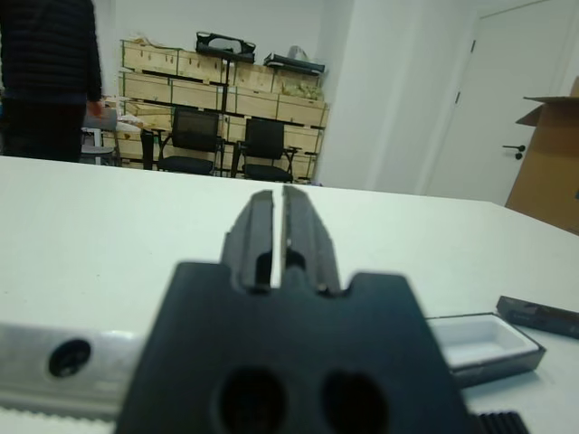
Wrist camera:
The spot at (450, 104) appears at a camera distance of 297.0 centimetres.
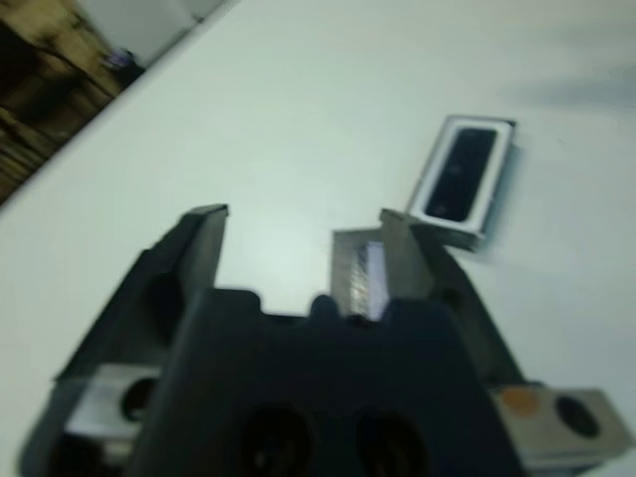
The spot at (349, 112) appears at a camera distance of 33.7 centimetres.
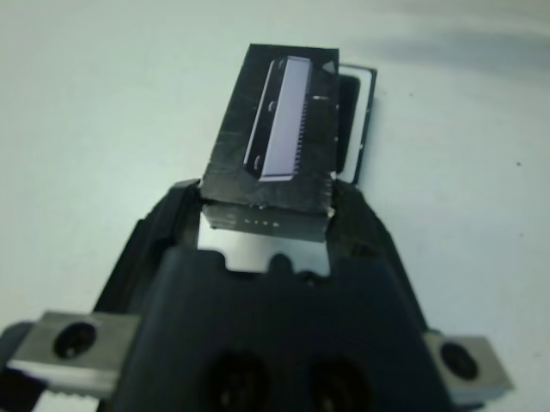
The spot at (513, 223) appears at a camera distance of 15.7 centimetres.
